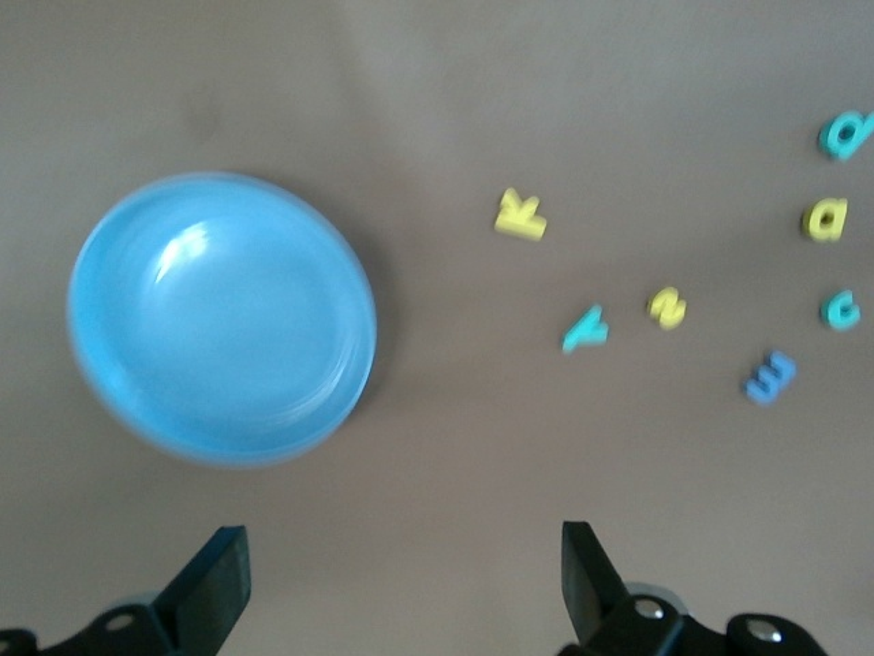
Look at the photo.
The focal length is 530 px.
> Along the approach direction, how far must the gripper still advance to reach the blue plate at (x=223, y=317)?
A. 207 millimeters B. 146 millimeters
A
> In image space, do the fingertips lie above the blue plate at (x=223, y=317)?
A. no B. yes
A
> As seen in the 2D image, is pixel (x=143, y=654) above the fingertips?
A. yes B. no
B
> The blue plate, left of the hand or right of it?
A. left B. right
A
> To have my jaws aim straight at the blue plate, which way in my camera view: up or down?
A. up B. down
A
